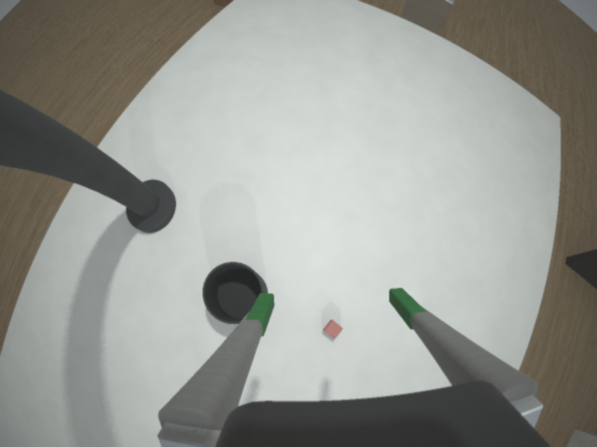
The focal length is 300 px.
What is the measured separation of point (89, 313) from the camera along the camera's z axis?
41.4 centimetres

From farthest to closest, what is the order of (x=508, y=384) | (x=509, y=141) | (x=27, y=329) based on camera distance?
(x=509, y=141) > (x=27, y=329) > (x=508, y=384)

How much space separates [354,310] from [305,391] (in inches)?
5.73

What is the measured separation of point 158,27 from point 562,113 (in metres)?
2.675

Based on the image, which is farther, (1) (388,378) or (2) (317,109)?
(2) (317,109)

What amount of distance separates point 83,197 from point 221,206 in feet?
0.943

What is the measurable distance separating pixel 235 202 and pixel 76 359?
41.4cm

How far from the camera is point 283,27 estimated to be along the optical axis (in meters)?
0.588

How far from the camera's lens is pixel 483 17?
5.160 feet

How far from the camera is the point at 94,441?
349 millimetres

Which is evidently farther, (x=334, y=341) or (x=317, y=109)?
(x=317, y=109)

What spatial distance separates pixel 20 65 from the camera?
137.0 centimetres

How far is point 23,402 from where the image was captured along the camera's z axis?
350 mm

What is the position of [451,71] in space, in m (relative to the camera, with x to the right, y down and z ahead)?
(0.358, -0.358, 0.575)

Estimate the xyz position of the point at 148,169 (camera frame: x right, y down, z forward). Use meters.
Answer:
(-0.269, -0.096, 0.485)

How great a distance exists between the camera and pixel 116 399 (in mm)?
378

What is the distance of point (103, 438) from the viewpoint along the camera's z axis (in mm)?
354
